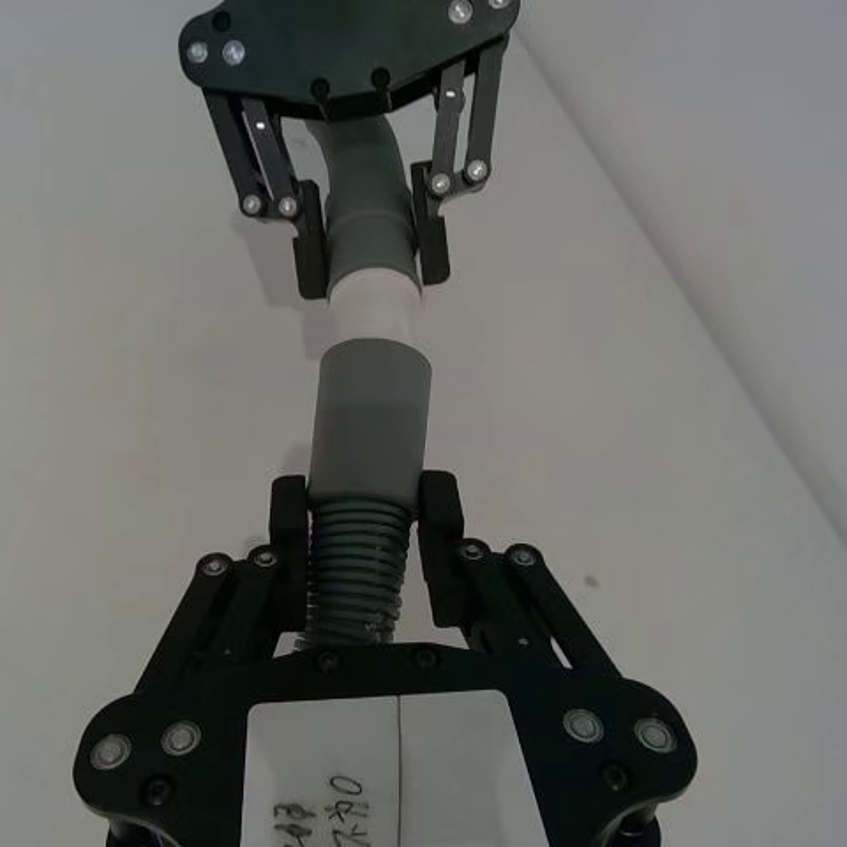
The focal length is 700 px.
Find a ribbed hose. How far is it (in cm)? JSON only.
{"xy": [359, 537], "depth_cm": 15.7}
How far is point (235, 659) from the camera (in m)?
0.13
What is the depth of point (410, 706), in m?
0.11
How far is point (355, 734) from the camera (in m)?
0.11
